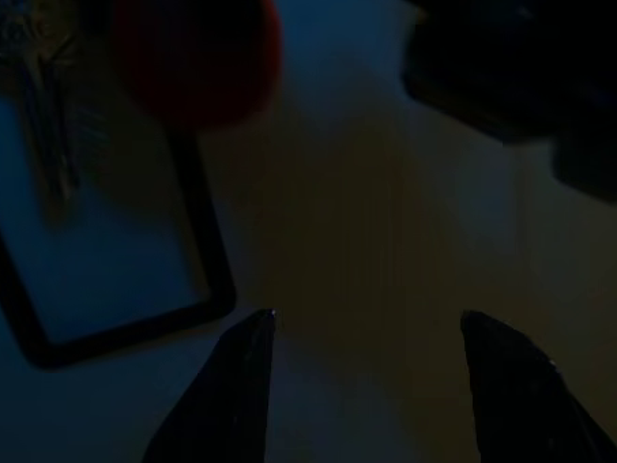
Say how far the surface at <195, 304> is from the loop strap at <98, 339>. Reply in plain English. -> Around 0.03 m, point to point.
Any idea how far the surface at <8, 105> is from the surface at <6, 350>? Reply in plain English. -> It's about 0.08 m.
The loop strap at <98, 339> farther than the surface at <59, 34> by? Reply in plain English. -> About 0.03 m further away.
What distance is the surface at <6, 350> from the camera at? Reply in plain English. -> About 0.18 m from the camera.
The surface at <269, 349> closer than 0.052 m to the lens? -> no
